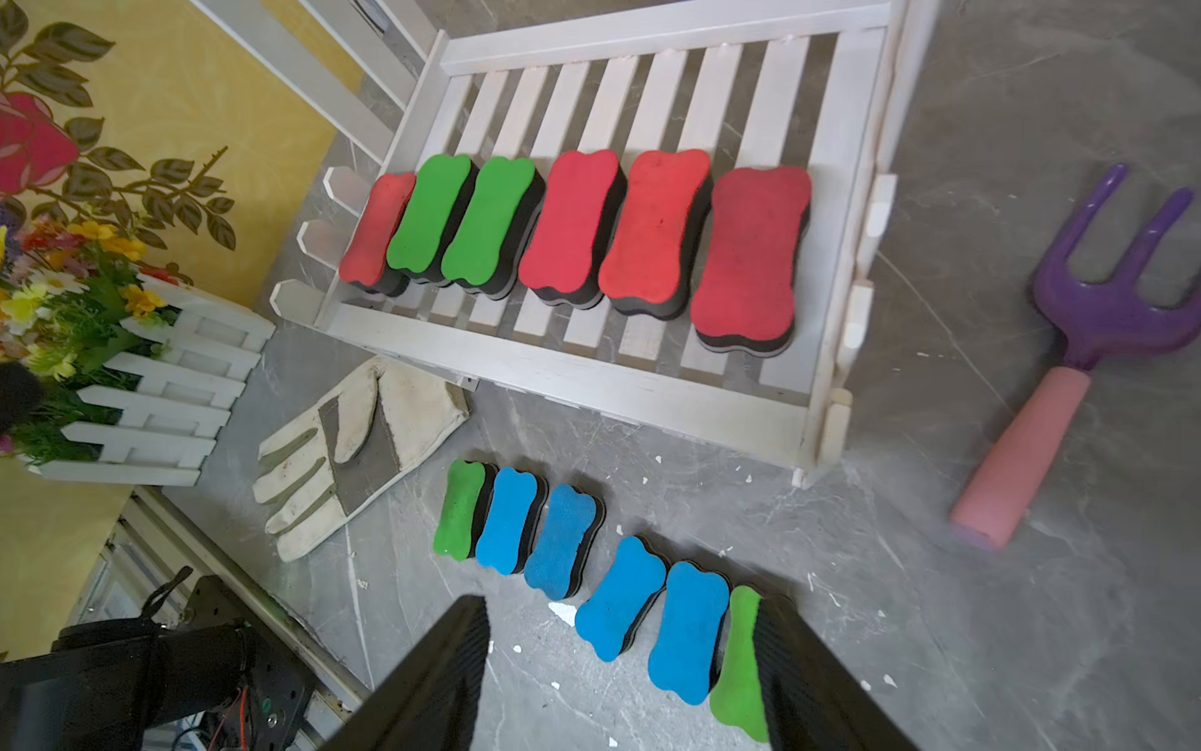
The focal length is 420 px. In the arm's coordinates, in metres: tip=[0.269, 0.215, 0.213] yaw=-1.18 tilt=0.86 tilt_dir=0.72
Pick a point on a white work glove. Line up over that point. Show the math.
White work glove: pixel (351, 455)
Where the gripper would land: (727, 564)
Gap right in the picture ≈ -0.349 m
Gap up in the picture ≈ 0.083 m
Picture right, in the arm's axes = (cos(yaw), sin(yaw)) = (cos(-1.18), sin(-1.18)) = (0.381, -0.925)
Picture up, in the arm's axes = (-sin(yaw), cos(yaw)) = (0.925, 0.381)
Move = gap right × picture right + gap up × picture up = -0.349 × (0.381, -0.925) + 0.083 × (0.925, 0.381) = (-0.056, 0.354) m
Goal = tip + move = (0.269, 0.215) + (-0.056, 0.354) = (0.213, 0.569) m
Length of the move = √((-0.056)² + 0.354²) = 0.358 m
Lined up to begin with (within 0.02 m)? 0.358 ≥ 0.02, so no
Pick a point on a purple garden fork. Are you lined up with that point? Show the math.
Purple garden fork: pixel (1105, 306)
Where the gripper would land: (727, 564)
Gap right in the picture ≈ 0.220 m
Gap up in the picture ≈ 0.131 m
Picture right, in the arm's axes = (cos(yaw), sin(yaw)) = (cos(-1.18), sin(-1.18)) = (0.381, -0.925)
Picture up, in the arm's axes = (-sin(yaw), cos(yaw)) = (0.925, 0.381)
Move = gap right × picture right + gap up × picture up = 0.220 × (0.381, -0.925) + 0.131 × (0.925, 0.381) = (0.205, -0.154) m
Goal = tip + move = (0.269, 0.215) + (0.205, -0.154) = (0.474, 0.061) m
Length of the move = √(0.205² + (-0.154)²) = 0.256 m
Lined up (within 0.02 m)? 0.256 ≥ 0.02, so no
